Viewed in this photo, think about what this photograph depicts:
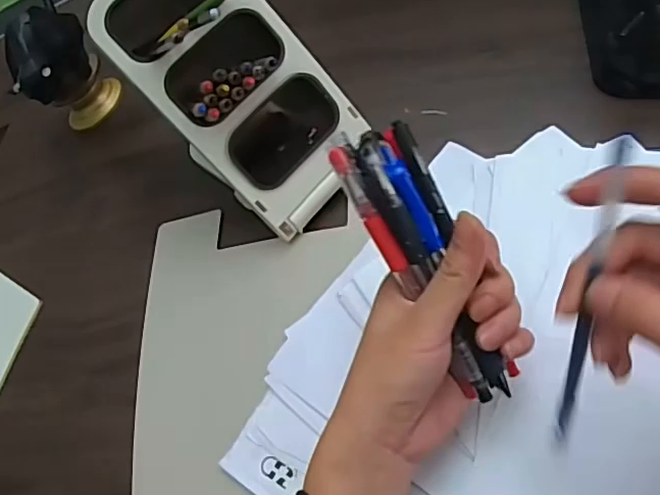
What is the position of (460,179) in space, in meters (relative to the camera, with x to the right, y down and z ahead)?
(0.090, -0.049, 0.438)

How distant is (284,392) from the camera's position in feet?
1.352

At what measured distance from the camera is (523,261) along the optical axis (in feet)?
1.284

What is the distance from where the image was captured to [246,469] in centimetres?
39.5

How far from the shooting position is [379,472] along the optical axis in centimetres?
29.4

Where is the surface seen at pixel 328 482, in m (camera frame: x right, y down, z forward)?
(-0.004, 0.115, 0.297)

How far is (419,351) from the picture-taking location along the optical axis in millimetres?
286

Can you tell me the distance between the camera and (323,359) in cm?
41.5

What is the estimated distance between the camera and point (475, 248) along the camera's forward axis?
278mm

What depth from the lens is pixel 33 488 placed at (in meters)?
0.441

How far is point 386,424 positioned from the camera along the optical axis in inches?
11.48
